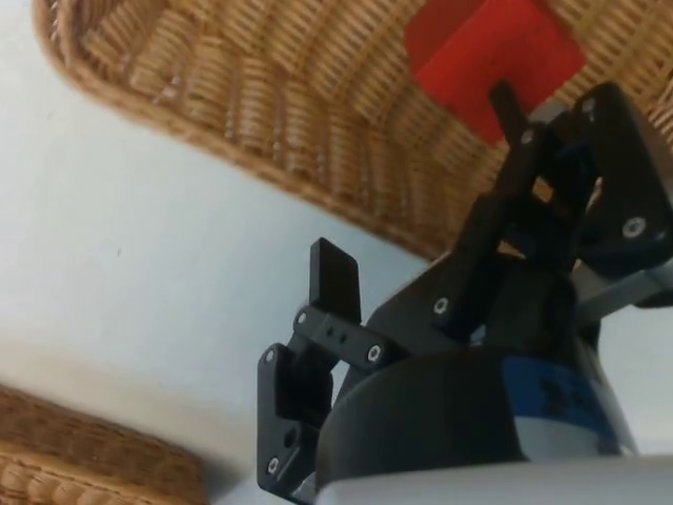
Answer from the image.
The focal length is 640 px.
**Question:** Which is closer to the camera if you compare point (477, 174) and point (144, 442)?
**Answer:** point (477, 174)

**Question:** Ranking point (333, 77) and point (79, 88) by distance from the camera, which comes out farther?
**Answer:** point (333, 77)

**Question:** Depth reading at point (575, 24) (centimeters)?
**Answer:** 29.6cm

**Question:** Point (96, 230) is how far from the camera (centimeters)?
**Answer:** 39.6cm

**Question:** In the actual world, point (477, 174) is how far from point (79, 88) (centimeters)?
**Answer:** 20.4cm

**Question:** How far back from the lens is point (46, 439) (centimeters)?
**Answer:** 49.2cm

